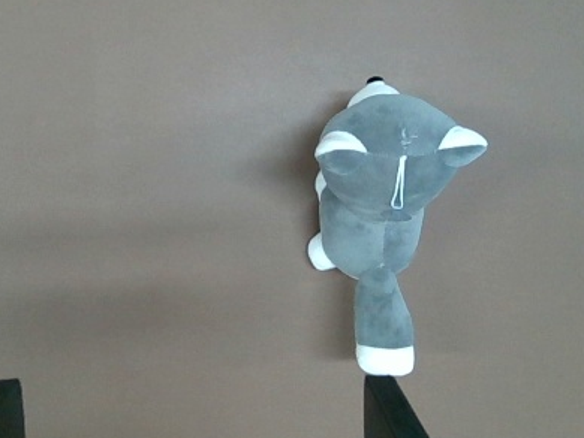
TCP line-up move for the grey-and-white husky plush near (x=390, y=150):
14.1 centimetres to the right; 4.5 centimetres up
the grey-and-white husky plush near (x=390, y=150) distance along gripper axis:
31.2 centimetres
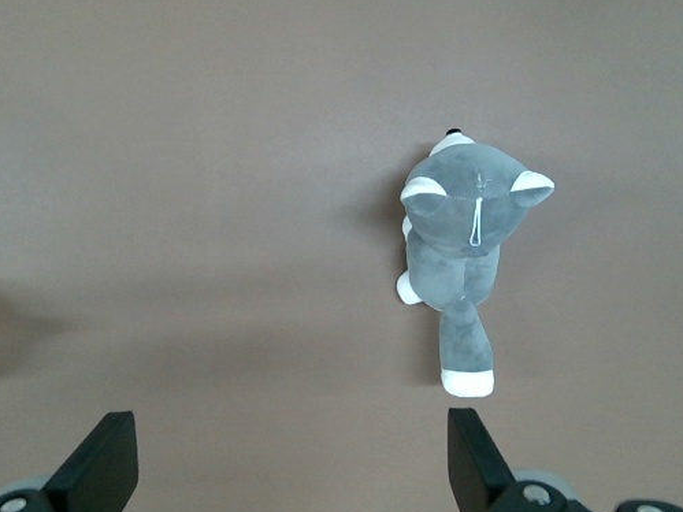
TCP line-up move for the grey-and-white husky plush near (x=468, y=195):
14.2 centimetres to the right; 5.0 centimetres up
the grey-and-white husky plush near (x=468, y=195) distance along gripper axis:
32.4 centimetres
